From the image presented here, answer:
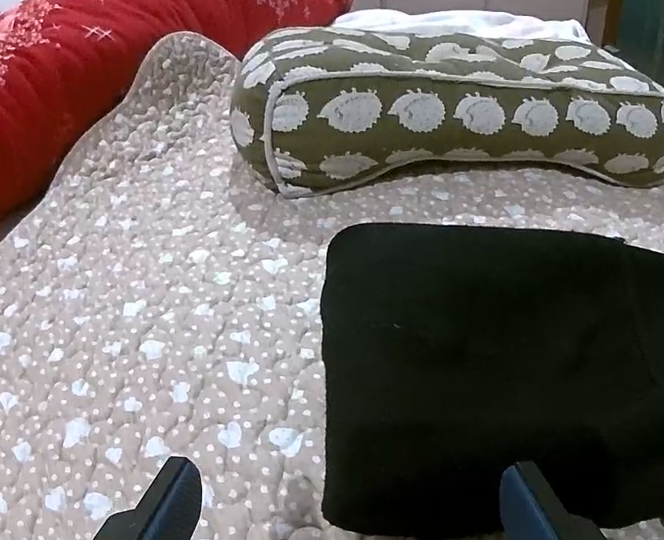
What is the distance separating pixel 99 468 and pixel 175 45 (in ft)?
1.599

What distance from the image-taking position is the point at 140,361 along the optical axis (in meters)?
0.255

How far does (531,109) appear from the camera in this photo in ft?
1.193

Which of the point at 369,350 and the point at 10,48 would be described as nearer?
the point at 369,350

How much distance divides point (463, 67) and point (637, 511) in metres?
0.345

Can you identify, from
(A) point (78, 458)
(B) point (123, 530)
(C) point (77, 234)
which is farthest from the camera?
(C) point (77, 234)

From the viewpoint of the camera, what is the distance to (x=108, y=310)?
29.1 cm

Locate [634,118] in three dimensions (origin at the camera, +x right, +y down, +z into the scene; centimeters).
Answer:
(25.9, -14.3, 35.9)

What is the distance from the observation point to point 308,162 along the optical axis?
0.373 meters

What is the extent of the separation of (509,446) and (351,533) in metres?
0.074

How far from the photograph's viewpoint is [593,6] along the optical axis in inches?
81.89

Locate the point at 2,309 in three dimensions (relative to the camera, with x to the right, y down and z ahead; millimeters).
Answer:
(-227, 18, 286)

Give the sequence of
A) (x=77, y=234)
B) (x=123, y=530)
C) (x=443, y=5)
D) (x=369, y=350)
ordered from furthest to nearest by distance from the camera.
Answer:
(x=443, y=5), (x=77, y=234), (x=369, y=350), (x=123, y=530)

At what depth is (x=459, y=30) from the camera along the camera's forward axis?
3.264 ft

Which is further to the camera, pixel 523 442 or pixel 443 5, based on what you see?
pixel 443 5

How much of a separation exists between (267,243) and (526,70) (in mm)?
269

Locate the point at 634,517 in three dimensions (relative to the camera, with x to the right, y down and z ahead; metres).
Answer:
(0.126, 0.097, 0.157)

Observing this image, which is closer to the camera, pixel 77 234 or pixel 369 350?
pixel 369 350

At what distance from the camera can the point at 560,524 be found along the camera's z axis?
3.10 inches

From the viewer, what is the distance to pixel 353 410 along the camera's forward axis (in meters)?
0.159

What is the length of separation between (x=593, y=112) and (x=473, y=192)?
13.2cm

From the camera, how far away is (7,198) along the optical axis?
387 millimetres

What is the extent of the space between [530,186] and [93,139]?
0.417 metres
